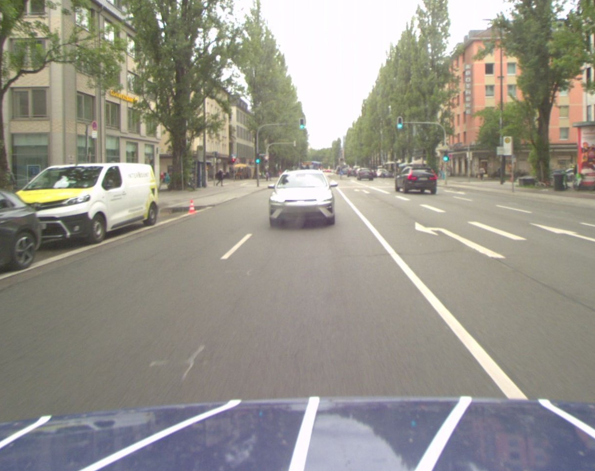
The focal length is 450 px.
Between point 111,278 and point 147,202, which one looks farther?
point 147,202

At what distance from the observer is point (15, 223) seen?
7.56 metres

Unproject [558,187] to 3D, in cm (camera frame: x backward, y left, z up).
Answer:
(-2675, -1607, 297)

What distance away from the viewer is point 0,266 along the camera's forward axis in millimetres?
7144

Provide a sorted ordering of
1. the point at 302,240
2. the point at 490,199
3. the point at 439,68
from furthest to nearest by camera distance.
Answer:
1. the point at 439,68
2. the point at 490,199
3. the point at 302,240

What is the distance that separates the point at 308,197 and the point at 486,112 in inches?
1845

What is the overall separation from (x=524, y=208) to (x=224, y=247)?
12972mm

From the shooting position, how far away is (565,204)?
60.8 feet

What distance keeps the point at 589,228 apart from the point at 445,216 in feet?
13.2

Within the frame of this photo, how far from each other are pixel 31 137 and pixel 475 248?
31.7m

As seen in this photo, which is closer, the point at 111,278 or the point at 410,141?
the point at 111,278

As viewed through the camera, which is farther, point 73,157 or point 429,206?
point 73,157

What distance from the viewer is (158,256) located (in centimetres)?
924

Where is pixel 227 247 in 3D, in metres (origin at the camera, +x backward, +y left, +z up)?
(-10.01, 1.52, -0.22)

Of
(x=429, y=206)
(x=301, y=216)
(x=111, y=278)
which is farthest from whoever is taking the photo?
(x=429, y=206)

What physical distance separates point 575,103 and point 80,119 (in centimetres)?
5754

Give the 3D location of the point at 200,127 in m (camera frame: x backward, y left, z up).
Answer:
(-31.97, 7.00, 7.81)

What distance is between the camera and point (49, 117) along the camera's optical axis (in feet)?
99.6

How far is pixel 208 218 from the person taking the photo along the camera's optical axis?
52.2 ft

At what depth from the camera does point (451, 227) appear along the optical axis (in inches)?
471

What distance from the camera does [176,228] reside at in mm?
13769

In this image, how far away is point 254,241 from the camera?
1076 cm

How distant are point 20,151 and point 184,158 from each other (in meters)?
11.0
